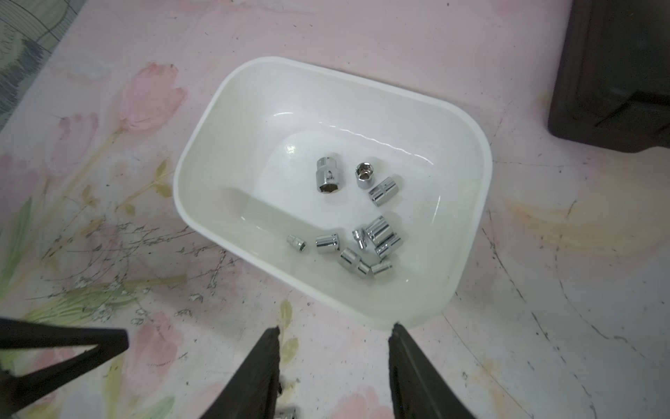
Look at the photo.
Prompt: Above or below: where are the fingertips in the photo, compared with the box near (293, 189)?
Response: below

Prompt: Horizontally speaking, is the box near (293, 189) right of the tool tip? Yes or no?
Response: no

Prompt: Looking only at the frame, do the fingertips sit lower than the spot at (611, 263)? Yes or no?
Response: yes

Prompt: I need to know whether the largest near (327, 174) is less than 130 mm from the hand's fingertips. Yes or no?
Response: no

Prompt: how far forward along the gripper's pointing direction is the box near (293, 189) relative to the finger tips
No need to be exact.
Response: 177 mm

